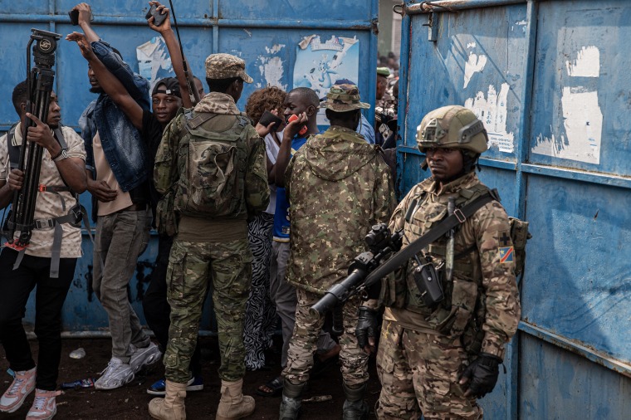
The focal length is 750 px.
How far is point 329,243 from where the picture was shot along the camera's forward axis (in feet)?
15.2

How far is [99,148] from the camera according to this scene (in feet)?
17.4

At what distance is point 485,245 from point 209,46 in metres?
3.58

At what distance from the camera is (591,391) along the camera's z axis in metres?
3.61

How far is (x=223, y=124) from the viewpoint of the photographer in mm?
4574

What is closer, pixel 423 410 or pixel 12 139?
pixel 423 410

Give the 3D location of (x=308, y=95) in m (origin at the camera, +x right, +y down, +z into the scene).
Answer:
(-0.05, -0.80, 5.20)

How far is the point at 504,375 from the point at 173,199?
7.45 ft

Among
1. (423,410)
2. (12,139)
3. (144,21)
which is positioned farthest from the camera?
(144,21)

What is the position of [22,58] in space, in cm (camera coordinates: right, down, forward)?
(-237, -122, 601)

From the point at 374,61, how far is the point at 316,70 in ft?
1.56

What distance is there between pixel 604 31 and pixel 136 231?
3373mm

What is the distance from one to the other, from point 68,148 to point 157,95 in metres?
0.71

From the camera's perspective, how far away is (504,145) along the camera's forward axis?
4188 millimetres

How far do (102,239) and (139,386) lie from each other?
1.11 meters

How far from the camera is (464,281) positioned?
3328 millimetres

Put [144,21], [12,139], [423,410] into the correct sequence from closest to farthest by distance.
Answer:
[423,410] → [12,139] → [144,21]

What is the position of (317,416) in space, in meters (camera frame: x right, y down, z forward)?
(0.01, 1.41, 5.09)

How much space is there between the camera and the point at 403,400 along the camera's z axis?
3.63m

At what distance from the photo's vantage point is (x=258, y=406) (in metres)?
5.20

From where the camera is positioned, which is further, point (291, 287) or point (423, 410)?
point (291, 287)

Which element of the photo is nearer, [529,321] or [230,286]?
[529,321]

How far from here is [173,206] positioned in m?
4.72
